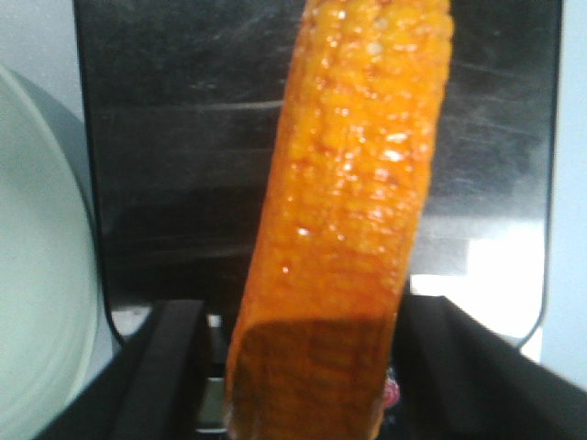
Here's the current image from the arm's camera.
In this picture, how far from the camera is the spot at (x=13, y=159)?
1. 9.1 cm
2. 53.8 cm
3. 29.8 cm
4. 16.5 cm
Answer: 4
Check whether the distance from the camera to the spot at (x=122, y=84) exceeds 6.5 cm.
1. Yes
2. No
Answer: 1
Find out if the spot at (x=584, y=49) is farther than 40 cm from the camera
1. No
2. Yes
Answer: 1
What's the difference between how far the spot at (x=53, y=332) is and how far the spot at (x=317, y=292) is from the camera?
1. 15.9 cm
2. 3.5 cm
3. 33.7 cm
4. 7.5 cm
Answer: 4
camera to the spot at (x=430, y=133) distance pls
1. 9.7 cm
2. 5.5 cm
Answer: 1
